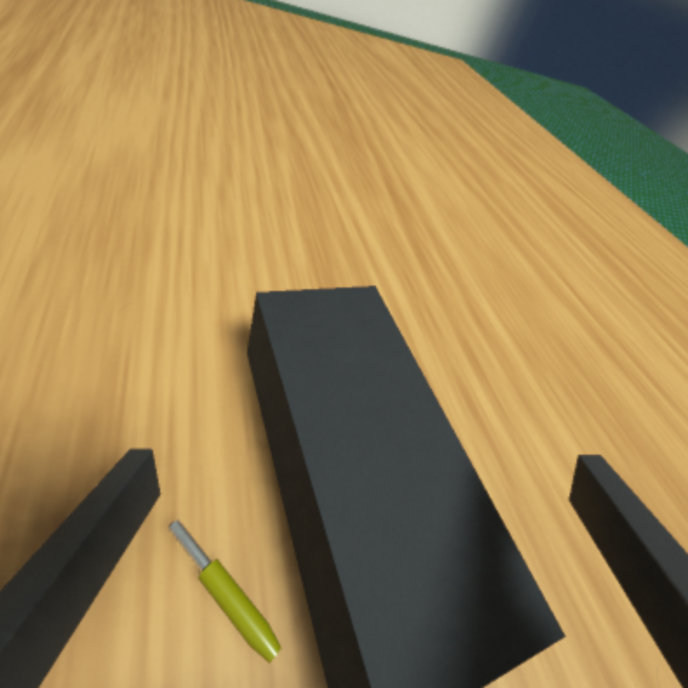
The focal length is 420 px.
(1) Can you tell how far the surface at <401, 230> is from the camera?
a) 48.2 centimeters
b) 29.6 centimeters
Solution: b) 29.6 centimeters
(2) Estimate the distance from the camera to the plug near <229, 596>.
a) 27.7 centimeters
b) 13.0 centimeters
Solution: b) 13.0 centimeters
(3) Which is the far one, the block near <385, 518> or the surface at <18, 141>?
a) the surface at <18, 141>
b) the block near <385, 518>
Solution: a) the surface at <18, 141>
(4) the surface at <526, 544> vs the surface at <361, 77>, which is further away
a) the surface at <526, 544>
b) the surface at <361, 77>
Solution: b) the surface at <361, 77>
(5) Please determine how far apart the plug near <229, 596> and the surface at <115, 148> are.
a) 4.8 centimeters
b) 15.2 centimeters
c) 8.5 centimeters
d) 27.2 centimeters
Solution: d) 27.2 centimeters
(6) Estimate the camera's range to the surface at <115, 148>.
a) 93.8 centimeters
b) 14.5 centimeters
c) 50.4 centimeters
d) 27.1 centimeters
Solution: d) 27.1 centimeters
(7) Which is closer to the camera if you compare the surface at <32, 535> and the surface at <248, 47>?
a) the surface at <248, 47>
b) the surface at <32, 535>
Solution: b) the surface at <32, 535>
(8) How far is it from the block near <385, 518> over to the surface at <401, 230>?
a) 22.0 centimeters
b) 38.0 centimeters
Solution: a) 22.0 centimeters
